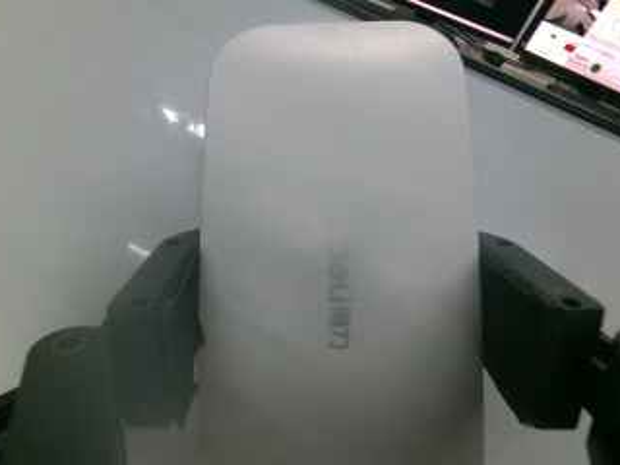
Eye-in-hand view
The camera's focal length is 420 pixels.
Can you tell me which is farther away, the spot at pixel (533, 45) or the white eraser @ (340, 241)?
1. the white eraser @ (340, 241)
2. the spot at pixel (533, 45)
2.
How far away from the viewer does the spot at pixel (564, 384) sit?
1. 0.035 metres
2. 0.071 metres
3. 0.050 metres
2.
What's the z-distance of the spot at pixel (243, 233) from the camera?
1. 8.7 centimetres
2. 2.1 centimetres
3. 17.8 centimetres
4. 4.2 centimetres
1.
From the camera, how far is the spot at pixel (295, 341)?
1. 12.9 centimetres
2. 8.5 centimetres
2.
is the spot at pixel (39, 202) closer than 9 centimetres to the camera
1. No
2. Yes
1.
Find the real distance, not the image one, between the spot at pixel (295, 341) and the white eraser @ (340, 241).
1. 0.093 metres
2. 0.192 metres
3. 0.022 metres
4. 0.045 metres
3.
